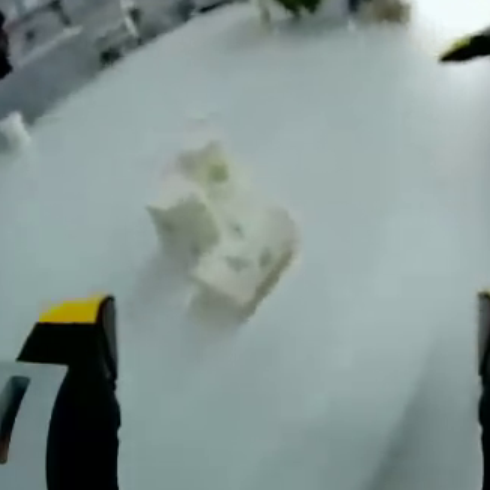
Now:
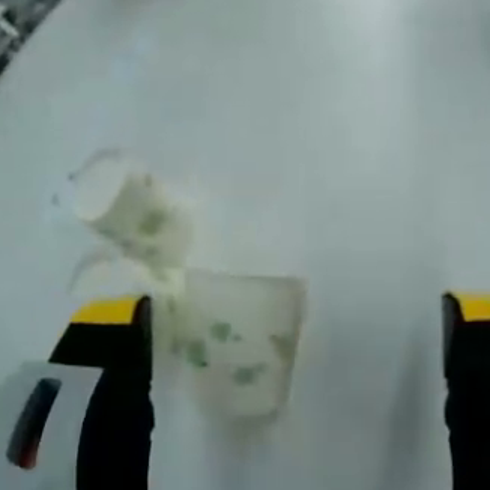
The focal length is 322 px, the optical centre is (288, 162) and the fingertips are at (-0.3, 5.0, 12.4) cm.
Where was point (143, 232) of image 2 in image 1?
[211, 177]
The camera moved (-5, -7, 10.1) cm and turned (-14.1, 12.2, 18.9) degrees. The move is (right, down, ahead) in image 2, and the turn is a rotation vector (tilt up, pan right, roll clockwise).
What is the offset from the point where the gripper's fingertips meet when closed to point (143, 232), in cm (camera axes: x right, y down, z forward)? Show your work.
In image 1: (211, 177)
Lens distortion: large, but it mostly cancels out here
With the camera's turn undone = (211, 177) rotated by (14.1, -12.2, -18.9) degrees = (130, 135)
Parallax in y = 135 - 232 = -97 px
Pixels from centre = 135 - 162 = -27 px
Depth = (focal length * move down - pixels from centre * move ahead) / parallax = (322 * (-7) - (-27) * 10.1) / (-97) = (-2254 - (-272.7)) / (-97) = -1981.3 / (-97) = 20.4 cm
Right of the camera: about -10.1 cm
Down from the camera: about 4.9 cm
From the fingertips = (right, down, depth) - fingertips = (-10.1, 4.9, 20.4) - (-0.3, 5.0, 12.4) = (-9.8, -0.1, 8.0) cm
If I closed now, would that point be between the fingertips? no
